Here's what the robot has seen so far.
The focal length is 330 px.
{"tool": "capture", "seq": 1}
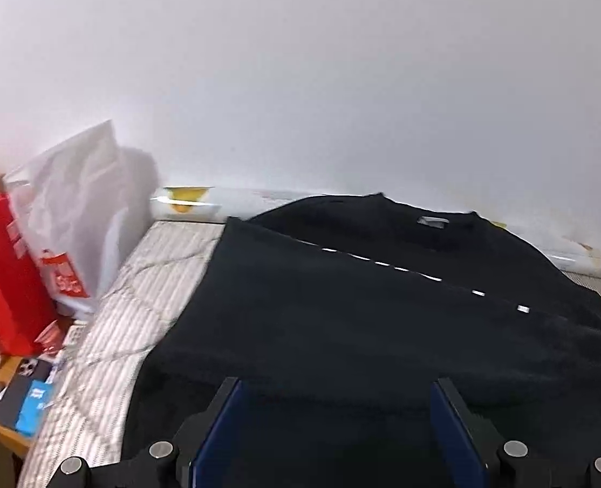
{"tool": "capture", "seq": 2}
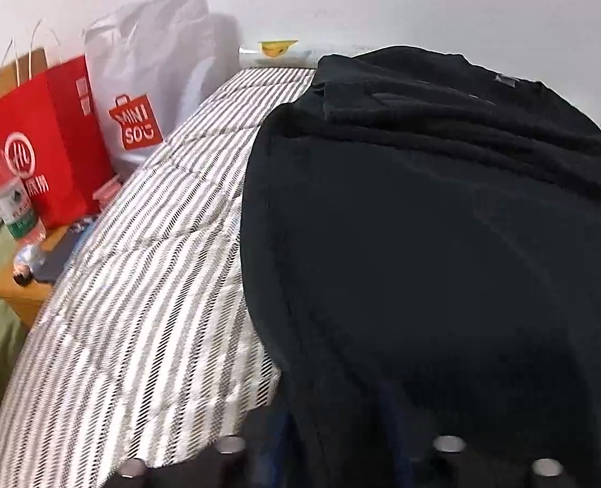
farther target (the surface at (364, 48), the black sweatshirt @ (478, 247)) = The surface at (364, 48).
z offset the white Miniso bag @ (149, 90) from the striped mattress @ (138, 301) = 10.4 inches.
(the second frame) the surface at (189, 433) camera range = 4.2 inches.
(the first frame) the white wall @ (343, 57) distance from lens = 16.1 inches.
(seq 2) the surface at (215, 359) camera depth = 5.2 inches.
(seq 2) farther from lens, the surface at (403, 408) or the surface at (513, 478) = The surface at (403, 408).
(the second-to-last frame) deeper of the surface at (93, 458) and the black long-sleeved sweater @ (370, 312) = The black long-sleeved sweater @ (370, 312).
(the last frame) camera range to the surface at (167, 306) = 6.0 inches.
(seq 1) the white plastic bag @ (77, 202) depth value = 15.8 inches.
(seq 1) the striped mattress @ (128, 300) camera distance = 13.6 inches.
